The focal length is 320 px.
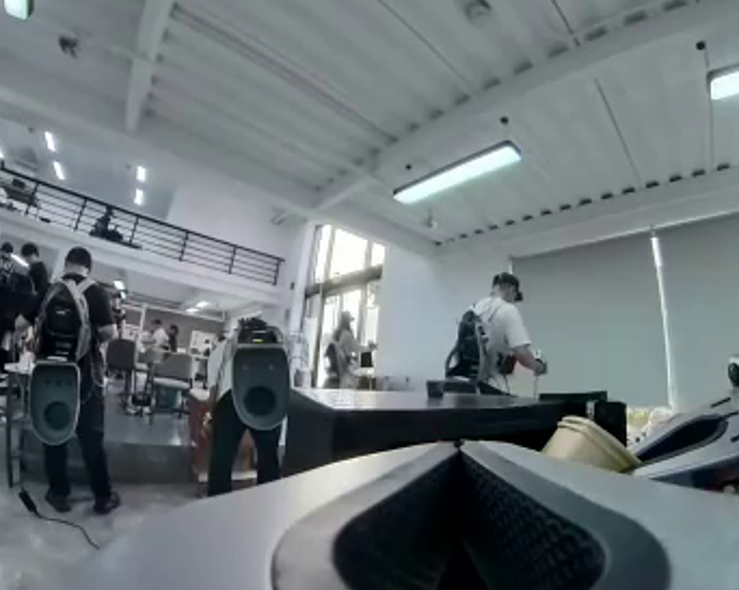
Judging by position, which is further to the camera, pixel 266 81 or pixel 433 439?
pixel 266 81

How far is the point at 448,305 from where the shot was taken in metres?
4.240

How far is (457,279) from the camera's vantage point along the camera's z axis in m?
4.185

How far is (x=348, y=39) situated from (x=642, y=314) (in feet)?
11.628

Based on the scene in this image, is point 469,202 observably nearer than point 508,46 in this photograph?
No

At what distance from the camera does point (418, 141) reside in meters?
2.315

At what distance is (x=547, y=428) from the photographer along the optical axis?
39.3cm

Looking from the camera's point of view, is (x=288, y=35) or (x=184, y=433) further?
(x=184, y=433)

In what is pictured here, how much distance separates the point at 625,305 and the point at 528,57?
104.72 inches

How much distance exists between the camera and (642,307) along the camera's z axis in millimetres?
2571

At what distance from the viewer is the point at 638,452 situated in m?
0.183

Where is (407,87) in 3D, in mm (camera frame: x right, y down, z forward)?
(194, -1404, 1976)

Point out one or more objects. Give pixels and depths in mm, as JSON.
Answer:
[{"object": "container", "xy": [588, 441], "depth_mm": 189}]

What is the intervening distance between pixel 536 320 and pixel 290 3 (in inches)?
145.89

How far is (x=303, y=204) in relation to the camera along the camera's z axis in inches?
133.81

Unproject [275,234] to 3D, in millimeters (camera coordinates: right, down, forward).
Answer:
(-1490, -930, 5193)

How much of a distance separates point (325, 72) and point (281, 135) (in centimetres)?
84.9

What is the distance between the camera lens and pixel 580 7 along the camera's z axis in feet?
3.606
